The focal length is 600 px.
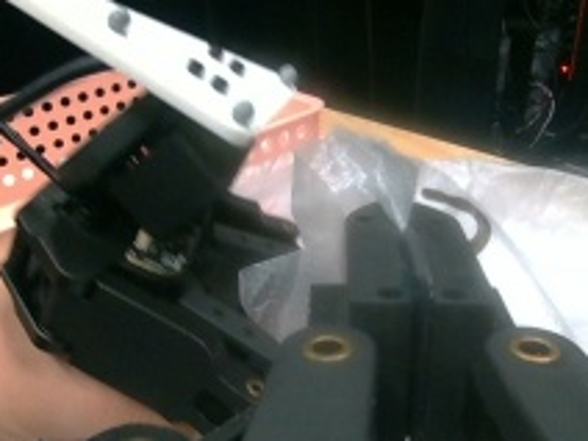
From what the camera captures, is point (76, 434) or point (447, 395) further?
point (76, 434)

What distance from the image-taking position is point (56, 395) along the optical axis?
17.7 cm

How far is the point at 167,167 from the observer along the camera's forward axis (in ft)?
0.54

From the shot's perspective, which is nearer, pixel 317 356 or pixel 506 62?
pixel 317 356

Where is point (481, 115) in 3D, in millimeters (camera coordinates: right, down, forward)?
(537, -301, 1688)

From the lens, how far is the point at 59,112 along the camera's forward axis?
0.50 m

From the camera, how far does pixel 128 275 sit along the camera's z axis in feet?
0.56

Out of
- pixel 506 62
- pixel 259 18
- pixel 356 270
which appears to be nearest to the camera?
pixel 356 270

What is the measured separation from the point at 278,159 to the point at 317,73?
1187 mm

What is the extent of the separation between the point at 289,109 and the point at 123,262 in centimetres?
28.1

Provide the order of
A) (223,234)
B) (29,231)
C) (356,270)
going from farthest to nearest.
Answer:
(223,234) > (29,231) > (356,270)

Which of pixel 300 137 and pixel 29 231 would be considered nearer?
pixel 29 231

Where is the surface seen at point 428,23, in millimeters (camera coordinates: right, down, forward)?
(311, -451, 1370)

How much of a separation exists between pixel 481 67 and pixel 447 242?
1630 mm

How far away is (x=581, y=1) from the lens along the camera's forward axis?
180.0 centimetres

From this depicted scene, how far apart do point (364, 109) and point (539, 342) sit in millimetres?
1494

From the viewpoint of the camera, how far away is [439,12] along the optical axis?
138.3 cm

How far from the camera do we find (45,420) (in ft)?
0.58

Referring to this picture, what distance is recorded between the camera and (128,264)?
0.17 meters

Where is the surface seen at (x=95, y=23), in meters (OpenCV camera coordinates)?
(-0.044, -0.044, 0.139)

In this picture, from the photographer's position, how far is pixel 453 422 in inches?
3.15

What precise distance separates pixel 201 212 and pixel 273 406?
110 mm

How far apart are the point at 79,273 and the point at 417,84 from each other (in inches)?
53.43
